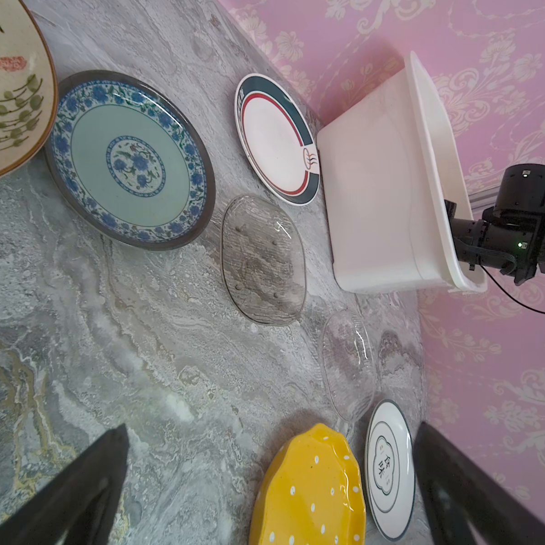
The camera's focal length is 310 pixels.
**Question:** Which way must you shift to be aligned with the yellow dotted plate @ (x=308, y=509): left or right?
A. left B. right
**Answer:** B

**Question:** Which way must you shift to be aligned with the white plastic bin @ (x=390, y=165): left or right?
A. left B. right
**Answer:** B

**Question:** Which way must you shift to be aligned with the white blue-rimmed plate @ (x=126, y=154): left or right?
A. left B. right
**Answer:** A

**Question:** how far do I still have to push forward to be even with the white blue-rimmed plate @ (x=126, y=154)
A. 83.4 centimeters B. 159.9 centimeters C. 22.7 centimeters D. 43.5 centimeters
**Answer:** C

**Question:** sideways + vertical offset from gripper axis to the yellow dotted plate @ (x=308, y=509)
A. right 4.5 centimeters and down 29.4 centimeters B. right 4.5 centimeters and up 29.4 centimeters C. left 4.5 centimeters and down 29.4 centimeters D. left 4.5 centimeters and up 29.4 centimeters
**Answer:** A

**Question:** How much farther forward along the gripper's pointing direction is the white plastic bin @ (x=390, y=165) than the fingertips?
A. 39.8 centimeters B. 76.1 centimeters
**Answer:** A

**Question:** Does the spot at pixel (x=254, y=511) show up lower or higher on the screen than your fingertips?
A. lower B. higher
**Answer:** A

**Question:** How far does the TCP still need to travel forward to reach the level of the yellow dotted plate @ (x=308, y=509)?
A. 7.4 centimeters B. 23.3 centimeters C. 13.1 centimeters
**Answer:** C

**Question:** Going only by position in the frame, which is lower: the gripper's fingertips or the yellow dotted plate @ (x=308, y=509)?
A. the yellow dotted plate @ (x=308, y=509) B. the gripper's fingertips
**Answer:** A

